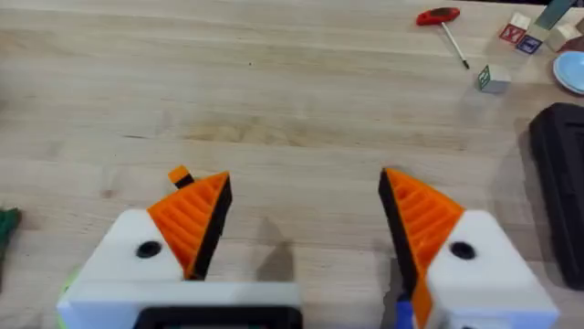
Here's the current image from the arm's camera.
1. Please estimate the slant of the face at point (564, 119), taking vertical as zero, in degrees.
77 degrees
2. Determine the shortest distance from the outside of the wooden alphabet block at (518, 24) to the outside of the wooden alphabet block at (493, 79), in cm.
9.3 cm
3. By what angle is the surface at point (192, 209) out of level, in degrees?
37 degrees
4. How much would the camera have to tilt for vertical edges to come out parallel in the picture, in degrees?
66 degrees
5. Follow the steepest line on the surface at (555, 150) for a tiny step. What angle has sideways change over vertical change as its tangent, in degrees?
5 degrees
